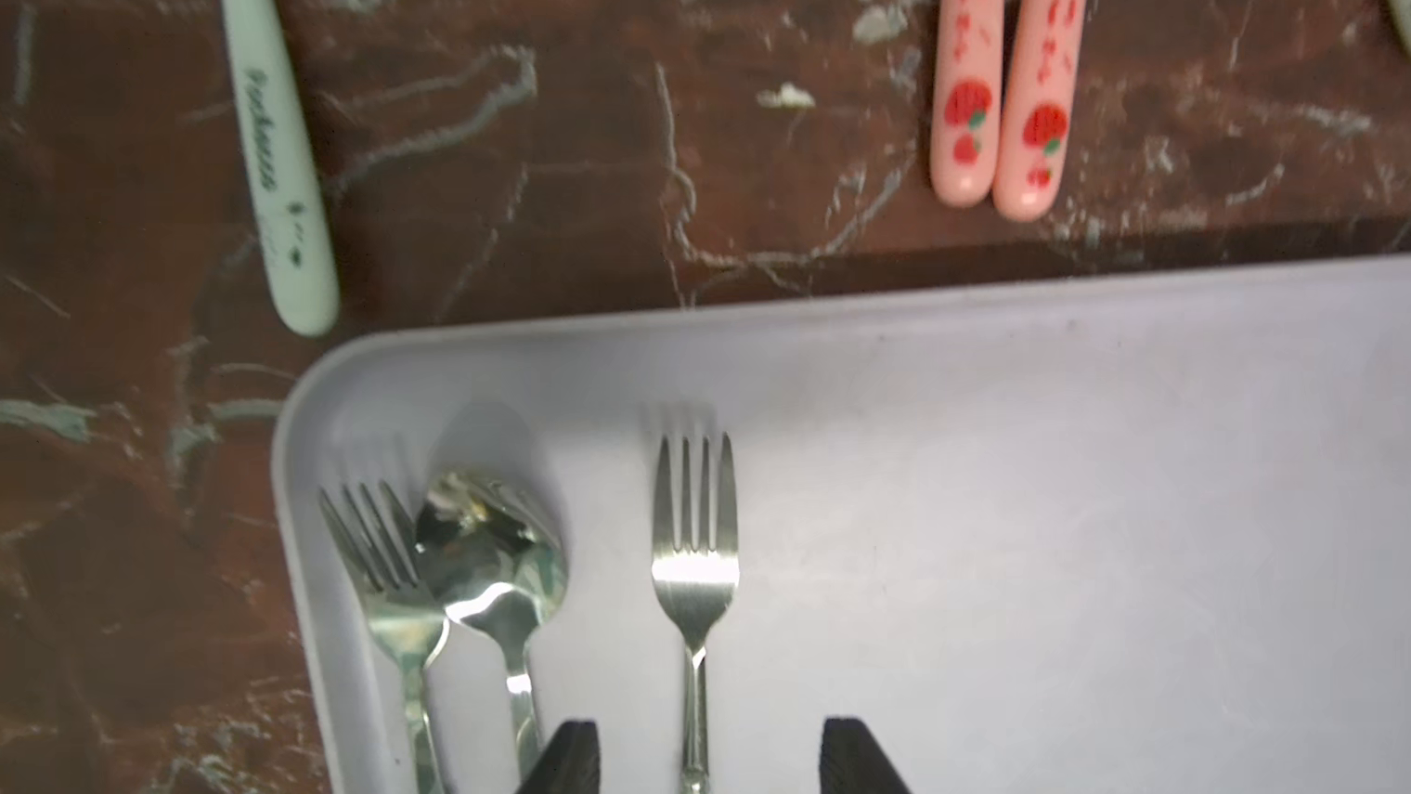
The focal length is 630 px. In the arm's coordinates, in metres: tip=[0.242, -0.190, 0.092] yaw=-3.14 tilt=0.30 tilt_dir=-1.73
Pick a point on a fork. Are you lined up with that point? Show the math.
Fork: at (693, 558)
Where the gripper would land: (694, 536)
Error right in the picture ≈ 0.000 m
Error up in the picture ≈ -0.006 m
Picture right, in the arm's axes = (cos(yaw), sin(yaw)) = (cos(-3.14), sin(-3.14)) = (-1.000, -0.002)
Picture up, in the arm's axes = (-sin(yaw), cos(yaw)) = (0.002, -1.000)
Move = error right * picture right + error up * picture up = 0.000 * (-1.000, -0.002) + (-0.006) * (0.002, -1.000) = (0.000, 0.006) m
Goal = tip + move = (0.242, -0.190) + (0.000, 0.006) = (0.242, -0.184) m
Distance to move = sqrt(0.000^2 + 0.006^2) = 0.006 m
Lined up (within 0.02 m)? 0.006 < 0.02, so yes
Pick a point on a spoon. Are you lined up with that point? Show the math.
Spoon: at (489, 562)
Where the gripper would land: (694, 536)
Error right in the picture ≈ -0.051 m
Error up in the picture ≈ -0.001 m
Picture right, in the arm's axes = (cos(yaw), sin(yaw)) = (cos(-3.14), sin(-3.14)) = (-1.000, -0.002)
Picture up, in the arm's axes = (-sin(yaw), cos(yaw)) = (0.002, -1.000)
Move = error right * picture right + error up * picture up = -0.051 * (-1.000, -0.002) + (-0.001) * (0.002, -1.000) = (0.051, 0.001) m
Goal = tip + move = (0.242, -0.190) + (0.051, 0.001) = (0.293, -0.189) m
Distance to move = sqrt(0.051^2 + 0.001^2) = 0.051 m
Lined up (within 0.02 m)? 0.051 >= 0.02, so no
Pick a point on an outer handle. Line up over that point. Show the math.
Outer handle: at (1053, 8)
Where the gripper would land: (694, 536)
Error right in the picture ≈ 0.083 m
Error up in the picture ≈ 0.122 m
Picture right, in the arm's axes = (cos(yaw), sin(yaw)) = (cos(-3.14), sin(-3.14)) = (-1.000, -0.002)
Picture up, in the arm's axes = (-sin(yaw), cos(yaw)) = (0.002, -1.000)
Move = error right * picture right + error up * picture up = 0.083 * (-1.000, -0.002) + 0.122 * (0.002, -1.000) = (-0.083, -0.122) m
Goal = tip + move = (0.242, -0.190) + (-0.083, -0.122) = (0.159, -0.312) m
Distance to move = sqrt((-0.083)^2 + (-0.122)^2) = 0.148 m
Lined up to begin with (within 0.02 m)? 0.148 >= 0.02, so no
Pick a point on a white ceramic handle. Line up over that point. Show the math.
White ceramic handle: at (272, 128)
Where the gripper would land: (694, 536)
Error right in the picture ≈ -0.096 m
Error up in the picture ≈ 0.097 m
Picture right, in the arm's axes = (cos(yaw), sin(yaw)) = (cos(-3.14), sin(-3.14)) = (-1.000, -0.002)
Picture up, in the arm's axes = (-sin(yaw), cos(yaw)) = (0.002, -1.000)
Move = error right * picture right + error up * picture up = -0.096 * (-1.000, -0.002) + 0.097 * (0.002, -1.000) = (0.096, -0.097) m
Goal = tip + move = (0.242, -0.190) + (0.096, -0.097) = (0.338, -0.287) m
Distance to move = sqrt(0.096^2 + (-0.097)^2) = 0.136 m
Lined up to begin with (within 0.02 m)? 0.136 >= 0.02, so no
